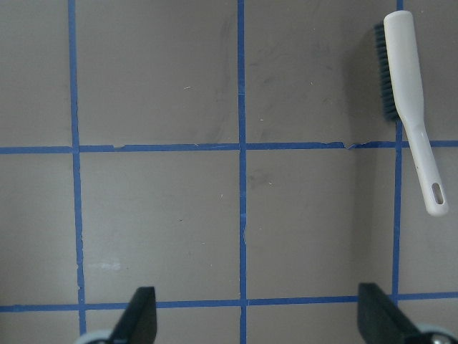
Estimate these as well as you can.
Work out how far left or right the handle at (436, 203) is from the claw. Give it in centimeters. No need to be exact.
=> 25 right
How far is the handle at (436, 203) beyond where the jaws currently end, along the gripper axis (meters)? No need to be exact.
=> 0.26
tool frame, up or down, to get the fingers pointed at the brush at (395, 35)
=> up
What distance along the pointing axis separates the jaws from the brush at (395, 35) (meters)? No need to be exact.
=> 0.30
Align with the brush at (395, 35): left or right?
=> right
